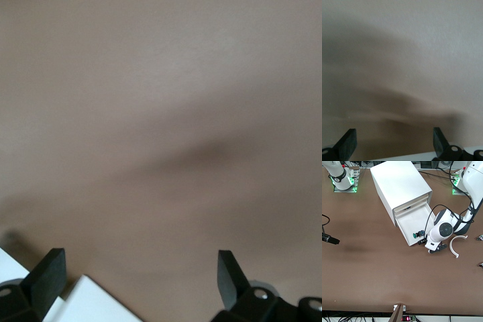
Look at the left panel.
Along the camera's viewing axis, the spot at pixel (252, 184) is 470 mm out.
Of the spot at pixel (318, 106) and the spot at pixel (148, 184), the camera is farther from the spot at pixel (148, 184).
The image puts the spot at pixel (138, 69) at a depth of 438 mm.
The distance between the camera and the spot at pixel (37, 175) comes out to 524 mm.
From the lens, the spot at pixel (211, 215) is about 499 mm away.
